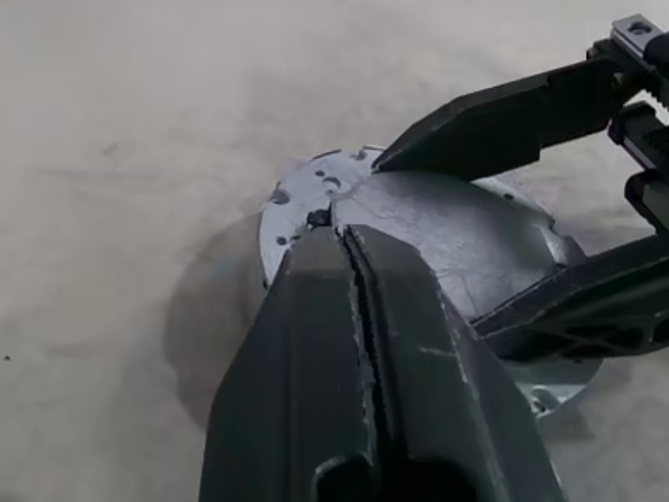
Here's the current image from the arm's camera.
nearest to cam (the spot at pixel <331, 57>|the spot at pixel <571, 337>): The spot at pixel <571, 337>.
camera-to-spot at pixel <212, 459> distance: 6.2 cm.
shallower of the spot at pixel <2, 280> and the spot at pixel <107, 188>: The spot at pixel <2, 280>.
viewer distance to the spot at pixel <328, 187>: 19.4 cm.
